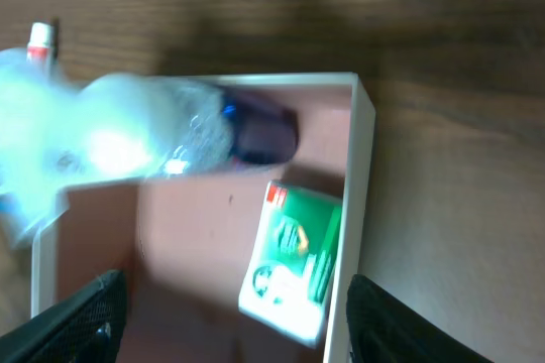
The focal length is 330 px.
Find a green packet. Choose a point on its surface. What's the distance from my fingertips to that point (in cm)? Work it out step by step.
Where the fingertips would meet: pixel (232, 300), depth ≈ 9.5 cm
Green packet: pixel (287, 283), depth ≈ 19.9 cm
Forward = object depth − fingertip depth = 19.9 − 9.5 = 10.4 cm
Right of the fingertips ≈ 3.3 cm
Down from the fingertips ≈ 2.8 cm
Straight-line distance = √(forward² + right² + down²) = √(10.4² + 3.3² + 2.8²) = 11.3 cm
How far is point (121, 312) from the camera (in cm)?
9.4
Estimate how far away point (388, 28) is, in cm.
19.5
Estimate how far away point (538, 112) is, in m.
0.165
